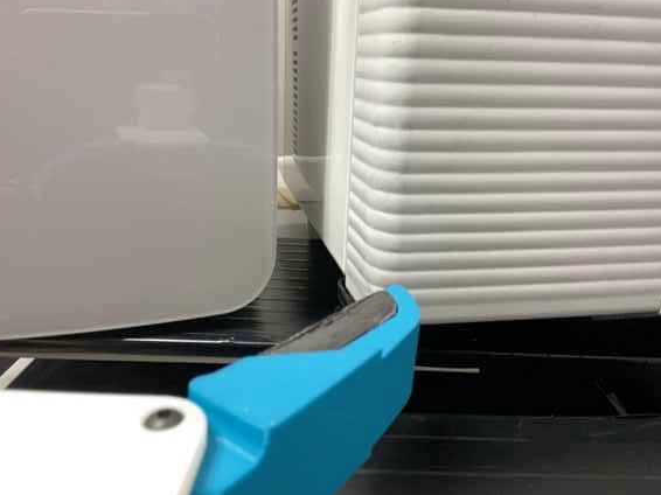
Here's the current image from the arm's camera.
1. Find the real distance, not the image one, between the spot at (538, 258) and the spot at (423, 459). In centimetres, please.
About 10.6 centimetres.
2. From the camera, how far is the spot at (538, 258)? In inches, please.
About 7.7 inches.
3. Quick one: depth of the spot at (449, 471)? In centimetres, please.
About 23.5 centimetres.
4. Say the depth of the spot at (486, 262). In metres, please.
About 0.195 metres.
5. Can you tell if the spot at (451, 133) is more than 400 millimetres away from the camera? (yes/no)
No.
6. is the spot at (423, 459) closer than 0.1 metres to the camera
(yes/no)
No.
